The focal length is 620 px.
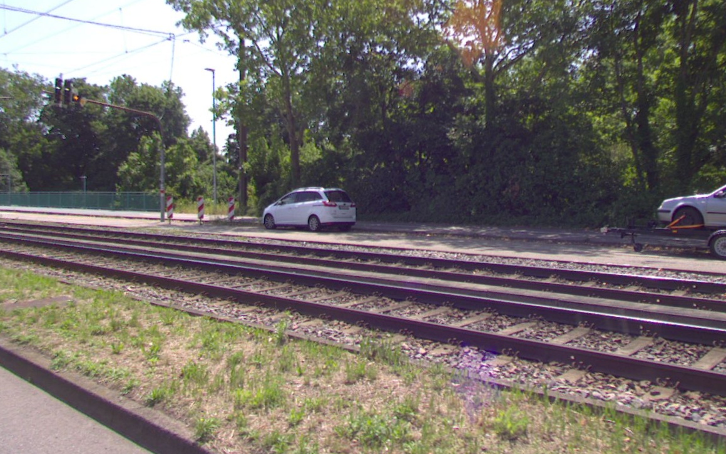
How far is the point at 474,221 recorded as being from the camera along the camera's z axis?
25.3 meters

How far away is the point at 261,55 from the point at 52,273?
23.8 m

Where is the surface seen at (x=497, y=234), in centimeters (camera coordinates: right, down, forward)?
(449, 24, 2054)

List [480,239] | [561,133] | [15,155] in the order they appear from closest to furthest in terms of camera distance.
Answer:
[480,239]
[561,133]
[15,155]

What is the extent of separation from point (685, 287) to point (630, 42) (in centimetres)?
1793

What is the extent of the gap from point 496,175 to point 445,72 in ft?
22.0

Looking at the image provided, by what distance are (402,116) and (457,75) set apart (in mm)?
3355

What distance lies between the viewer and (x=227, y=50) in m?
34.5

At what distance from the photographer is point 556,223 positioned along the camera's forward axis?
2277cm

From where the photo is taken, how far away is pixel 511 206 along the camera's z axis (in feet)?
81.3

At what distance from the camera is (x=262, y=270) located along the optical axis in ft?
33.9

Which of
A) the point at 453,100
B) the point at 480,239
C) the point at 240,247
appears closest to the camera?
the point at 240,247

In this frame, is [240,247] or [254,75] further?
[254,75]

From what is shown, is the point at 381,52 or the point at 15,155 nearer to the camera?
the point at 381,52

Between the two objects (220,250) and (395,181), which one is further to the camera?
(395,181)

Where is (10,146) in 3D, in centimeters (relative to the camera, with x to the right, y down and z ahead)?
(-4462, -1011, 8182)

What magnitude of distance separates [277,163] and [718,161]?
24049 mm

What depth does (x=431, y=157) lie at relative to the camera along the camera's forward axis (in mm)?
30512

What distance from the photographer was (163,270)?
1179 centimetres

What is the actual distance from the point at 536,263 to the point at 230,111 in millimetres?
24342

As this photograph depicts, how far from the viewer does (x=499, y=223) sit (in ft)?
79.8

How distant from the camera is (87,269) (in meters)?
11.5

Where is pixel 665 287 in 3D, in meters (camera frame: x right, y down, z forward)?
(4.35, 0.84, 8.80)
